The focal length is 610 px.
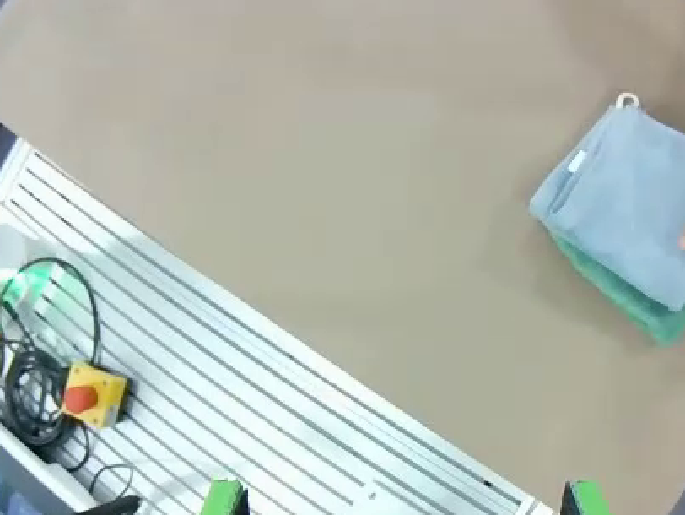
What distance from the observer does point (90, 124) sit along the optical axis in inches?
30.31

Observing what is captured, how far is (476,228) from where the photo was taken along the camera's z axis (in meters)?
0.626

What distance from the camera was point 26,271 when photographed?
0.901 m

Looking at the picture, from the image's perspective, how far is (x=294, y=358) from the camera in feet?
2.605

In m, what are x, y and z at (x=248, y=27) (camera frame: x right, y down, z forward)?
(-0.122, -0.290, 0.732)

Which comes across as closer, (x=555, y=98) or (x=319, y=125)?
(x=555, y=98)

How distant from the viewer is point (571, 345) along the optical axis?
58.5cm

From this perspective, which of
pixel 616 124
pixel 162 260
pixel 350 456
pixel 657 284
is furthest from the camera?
pixel 162 260

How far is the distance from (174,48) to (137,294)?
13.94 inches

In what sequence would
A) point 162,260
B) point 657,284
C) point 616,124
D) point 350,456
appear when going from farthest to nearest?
point 162,260 > point 350,456 > point 616,124 > point 657,284

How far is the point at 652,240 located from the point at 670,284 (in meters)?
0.048

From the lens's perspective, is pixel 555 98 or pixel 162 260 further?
pixel 162 260

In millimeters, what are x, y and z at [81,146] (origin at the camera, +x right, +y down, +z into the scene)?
(-352, -155, 768)

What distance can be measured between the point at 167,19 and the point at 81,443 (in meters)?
0.629

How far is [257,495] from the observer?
0.780 metres

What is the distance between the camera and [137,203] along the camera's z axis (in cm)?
73.0

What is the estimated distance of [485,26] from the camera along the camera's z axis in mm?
659

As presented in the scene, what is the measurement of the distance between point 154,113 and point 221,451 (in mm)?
457

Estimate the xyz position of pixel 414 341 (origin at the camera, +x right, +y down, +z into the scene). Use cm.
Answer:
(7.4, 8.7, 62.3)

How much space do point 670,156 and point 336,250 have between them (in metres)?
0.370

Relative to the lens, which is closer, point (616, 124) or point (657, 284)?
point (657, 284)

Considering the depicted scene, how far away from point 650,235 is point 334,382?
0.428 m

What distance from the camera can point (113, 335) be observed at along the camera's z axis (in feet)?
2.850
